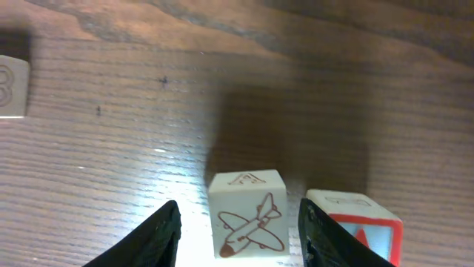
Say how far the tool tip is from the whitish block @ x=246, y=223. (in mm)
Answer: About 5 mm from the whitish block @ x=246, y=223.
